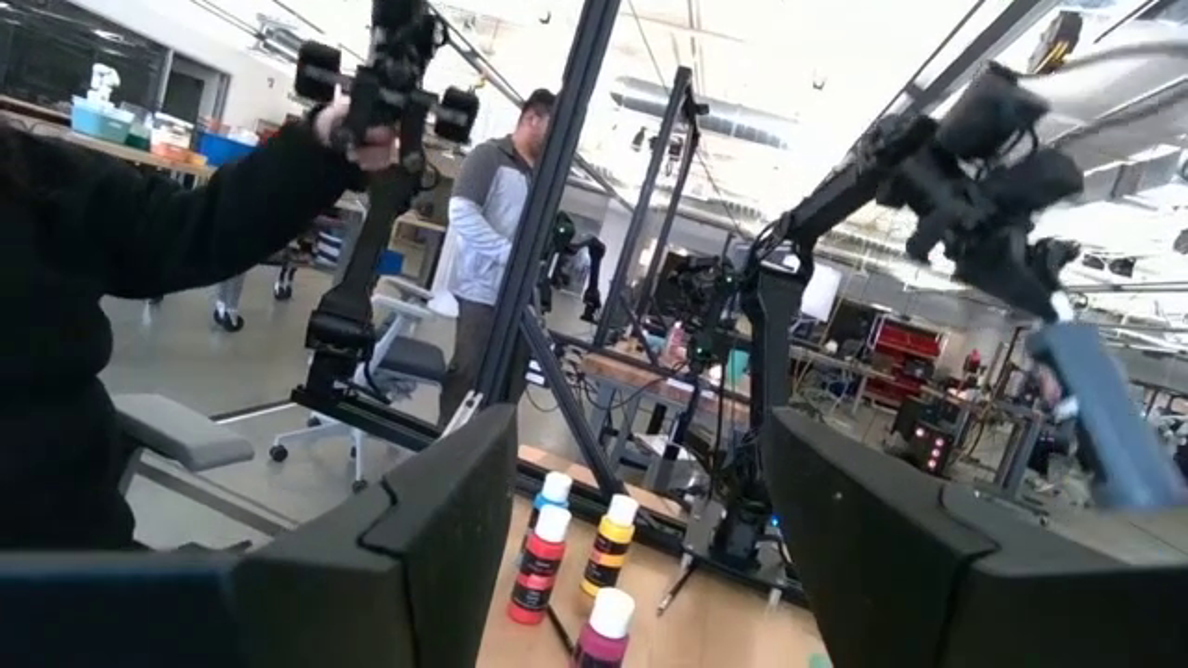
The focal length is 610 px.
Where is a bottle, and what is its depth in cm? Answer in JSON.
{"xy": [617, 527], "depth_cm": 58.7}
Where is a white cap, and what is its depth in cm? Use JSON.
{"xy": [613, 613], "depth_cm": 40.4}
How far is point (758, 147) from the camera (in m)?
4.92
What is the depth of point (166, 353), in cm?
319.9
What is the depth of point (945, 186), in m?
0.55
